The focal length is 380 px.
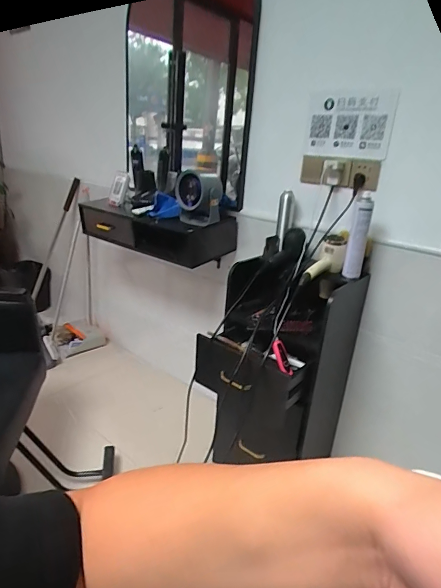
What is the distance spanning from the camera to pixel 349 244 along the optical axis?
1123 millimetres

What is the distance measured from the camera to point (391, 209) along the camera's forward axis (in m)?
1.141

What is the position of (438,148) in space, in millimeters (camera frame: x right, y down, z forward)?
(576, -385, 1016)

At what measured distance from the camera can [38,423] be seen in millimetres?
1799

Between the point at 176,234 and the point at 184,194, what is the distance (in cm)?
14.7

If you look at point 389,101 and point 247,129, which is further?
point 247,129

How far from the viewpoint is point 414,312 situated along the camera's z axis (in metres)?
1.157

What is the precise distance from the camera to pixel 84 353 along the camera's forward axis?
2.045m

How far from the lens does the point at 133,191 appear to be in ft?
5.559

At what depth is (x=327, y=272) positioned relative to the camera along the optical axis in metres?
1.154

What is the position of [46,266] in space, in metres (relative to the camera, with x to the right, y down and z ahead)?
(-1.091, -0.174, 2.403)

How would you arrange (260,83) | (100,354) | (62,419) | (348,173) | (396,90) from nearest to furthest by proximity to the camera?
(396,90)
(348,173)
(260,83)
(62,419)
(100,354)

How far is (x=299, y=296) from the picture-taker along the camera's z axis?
1.248 metres

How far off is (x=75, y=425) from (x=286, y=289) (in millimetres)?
1320

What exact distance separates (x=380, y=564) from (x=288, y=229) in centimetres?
117.1

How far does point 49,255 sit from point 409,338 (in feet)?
6.856

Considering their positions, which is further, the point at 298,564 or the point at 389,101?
the point at 389,101

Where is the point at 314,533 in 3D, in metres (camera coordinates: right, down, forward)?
(0.042, 0.108, 0.174)

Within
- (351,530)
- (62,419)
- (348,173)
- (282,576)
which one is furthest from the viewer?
(62,419)

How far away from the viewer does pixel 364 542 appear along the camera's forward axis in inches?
6.21

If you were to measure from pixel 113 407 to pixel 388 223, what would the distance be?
4.767ft

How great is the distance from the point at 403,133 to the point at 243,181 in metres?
0.549

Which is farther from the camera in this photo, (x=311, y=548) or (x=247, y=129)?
(x=247, y=129)
